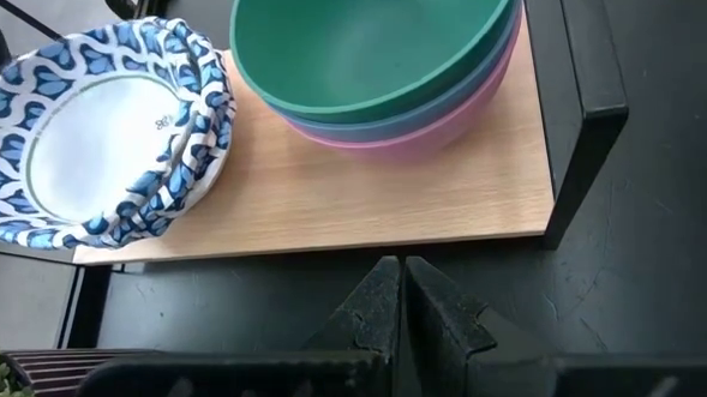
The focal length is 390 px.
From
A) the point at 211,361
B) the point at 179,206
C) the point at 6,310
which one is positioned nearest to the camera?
the point at 211,361

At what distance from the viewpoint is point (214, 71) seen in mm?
271

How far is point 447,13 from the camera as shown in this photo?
0.779 feet

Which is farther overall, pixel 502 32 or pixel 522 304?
pixel 522 304

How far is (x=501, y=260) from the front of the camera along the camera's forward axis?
26.8 cm

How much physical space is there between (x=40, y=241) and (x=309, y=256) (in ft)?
0.59

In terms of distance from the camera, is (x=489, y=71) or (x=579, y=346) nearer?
(x=489, y=71)

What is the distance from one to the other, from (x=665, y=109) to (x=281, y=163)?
27.8 cm

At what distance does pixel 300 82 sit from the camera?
24.0 centimetres

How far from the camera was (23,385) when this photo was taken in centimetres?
23.2

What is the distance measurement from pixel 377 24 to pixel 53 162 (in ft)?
0.91

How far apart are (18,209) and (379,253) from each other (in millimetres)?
268

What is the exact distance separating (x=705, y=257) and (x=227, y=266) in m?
0.35

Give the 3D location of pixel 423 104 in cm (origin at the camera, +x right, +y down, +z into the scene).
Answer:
(3.1, -4.2, 17.4)

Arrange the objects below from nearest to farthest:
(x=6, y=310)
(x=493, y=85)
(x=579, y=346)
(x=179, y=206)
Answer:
(x=493, y=85) < (x=579, y=346) < (x=179, y=206) < (x=6, y=310)

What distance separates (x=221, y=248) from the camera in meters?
0.31

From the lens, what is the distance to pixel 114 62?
0.34 m

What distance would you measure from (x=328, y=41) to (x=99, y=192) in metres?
0.21

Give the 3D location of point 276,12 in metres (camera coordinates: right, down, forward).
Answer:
(-0.045, -0.110, 0.233)

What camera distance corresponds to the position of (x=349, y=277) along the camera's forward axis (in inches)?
11.93

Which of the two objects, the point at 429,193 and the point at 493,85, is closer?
the point at 493,85

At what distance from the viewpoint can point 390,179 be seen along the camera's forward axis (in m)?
0.27

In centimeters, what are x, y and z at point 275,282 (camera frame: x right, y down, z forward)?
(-6.5, 7.1, 32.7)
